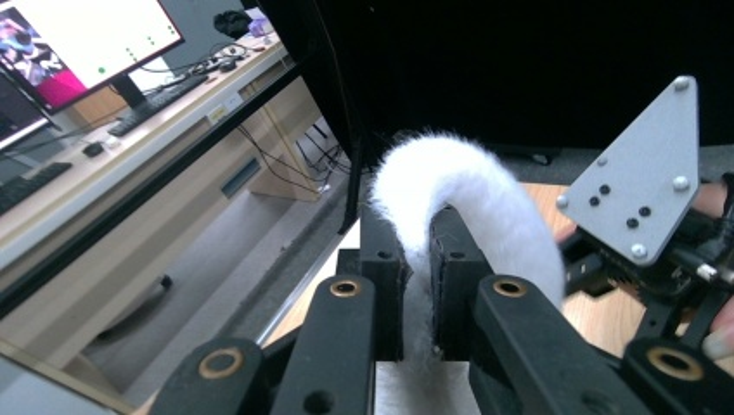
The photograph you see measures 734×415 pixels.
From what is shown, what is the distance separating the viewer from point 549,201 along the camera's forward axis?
1.976 feet

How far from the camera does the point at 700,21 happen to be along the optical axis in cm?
99.4

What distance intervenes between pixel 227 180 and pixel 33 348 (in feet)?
2.629

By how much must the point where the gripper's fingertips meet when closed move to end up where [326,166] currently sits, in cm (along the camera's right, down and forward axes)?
(-24.2, -23.9, 201.3)

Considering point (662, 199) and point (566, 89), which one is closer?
point (662, 199)

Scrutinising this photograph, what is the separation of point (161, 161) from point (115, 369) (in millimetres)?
924

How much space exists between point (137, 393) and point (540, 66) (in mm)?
1884

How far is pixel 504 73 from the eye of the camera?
4.491 ft

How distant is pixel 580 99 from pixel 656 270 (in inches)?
51.91

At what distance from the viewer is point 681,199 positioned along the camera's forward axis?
16.3 cm

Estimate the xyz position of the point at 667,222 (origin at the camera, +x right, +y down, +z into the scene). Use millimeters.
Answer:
(134, 6, 166)

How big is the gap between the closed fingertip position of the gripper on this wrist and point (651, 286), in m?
0.165

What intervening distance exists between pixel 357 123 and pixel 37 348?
1.301 metres

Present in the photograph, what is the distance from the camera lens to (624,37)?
110.0 cm

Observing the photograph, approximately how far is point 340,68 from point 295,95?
1.436ft

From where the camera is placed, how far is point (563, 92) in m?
1.309

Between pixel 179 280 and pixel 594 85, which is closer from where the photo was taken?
pixel 594 85

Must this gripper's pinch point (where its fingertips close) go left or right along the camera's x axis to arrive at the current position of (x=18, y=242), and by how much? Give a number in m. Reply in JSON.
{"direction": "left", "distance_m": 0.962}

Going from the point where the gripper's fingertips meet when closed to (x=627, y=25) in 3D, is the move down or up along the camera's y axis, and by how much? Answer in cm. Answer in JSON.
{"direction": "up", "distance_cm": 53.4}

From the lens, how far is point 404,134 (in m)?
1.855

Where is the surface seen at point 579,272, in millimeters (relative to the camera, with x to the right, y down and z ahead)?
(130, 40, 230)

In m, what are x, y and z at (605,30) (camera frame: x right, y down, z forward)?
(0.706, -0.529, 1.108)

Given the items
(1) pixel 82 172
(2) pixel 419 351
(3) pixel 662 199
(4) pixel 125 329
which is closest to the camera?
(2) pixel 419 351

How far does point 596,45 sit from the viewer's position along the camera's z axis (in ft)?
3.772

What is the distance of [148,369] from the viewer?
1.473 metres

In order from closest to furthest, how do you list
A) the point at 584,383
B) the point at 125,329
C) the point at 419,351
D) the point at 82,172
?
the point at 584,383 → the point at 419,351 → the point at 82,172 → the point at 125,329

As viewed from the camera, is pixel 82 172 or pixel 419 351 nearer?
pixel 419 351
